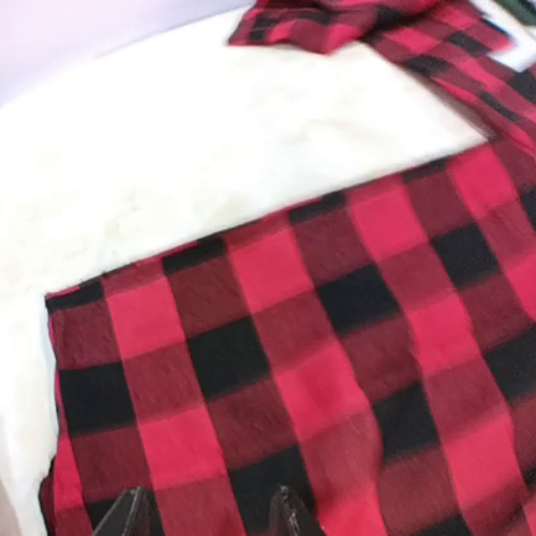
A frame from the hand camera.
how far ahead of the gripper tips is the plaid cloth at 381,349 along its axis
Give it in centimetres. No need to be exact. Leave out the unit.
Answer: 11
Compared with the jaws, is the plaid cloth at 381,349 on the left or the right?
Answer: right
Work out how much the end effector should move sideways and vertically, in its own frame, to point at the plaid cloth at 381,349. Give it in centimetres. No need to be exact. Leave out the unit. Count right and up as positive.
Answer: (9, -3)
